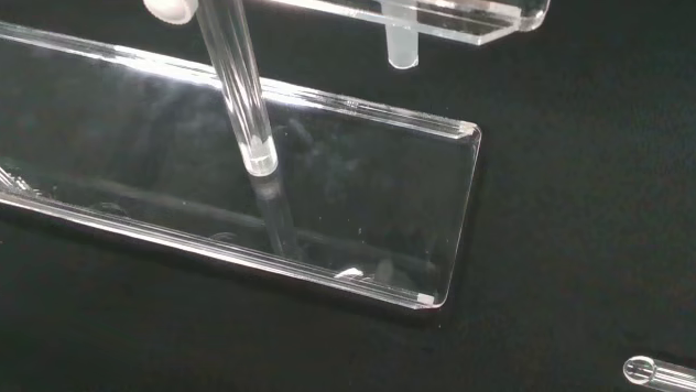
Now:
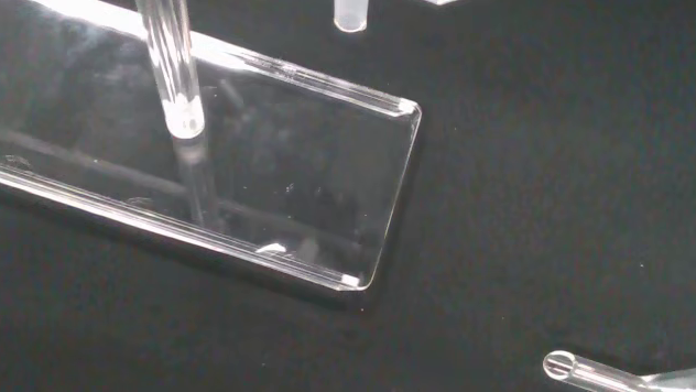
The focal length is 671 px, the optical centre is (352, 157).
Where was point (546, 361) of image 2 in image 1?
[626, 367]
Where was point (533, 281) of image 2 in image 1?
[607, 289]
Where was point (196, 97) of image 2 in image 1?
[269, 137]
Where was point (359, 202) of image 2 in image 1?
[428, 223]
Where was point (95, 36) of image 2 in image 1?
[174, 90]
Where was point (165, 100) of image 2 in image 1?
[242, 143]
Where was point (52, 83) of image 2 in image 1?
[140, 135]
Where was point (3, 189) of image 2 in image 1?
[105, 235]
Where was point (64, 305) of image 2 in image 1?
[166, 337]
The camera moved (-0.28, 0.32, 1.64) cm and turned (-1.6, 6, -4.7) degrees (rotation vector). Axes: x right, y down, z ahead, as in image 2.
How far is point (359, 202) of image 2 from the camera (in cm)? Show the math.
Match in image 1: (428, 223)
Lens distortion: small
Corrected for the turn = (428, 223) rotated by (1.6, -6, 4.7) degrees = (353, 207)
Parallax in x = 353 - 359 = -6 px, too small to triangulate
Depth: about 29.4 cm
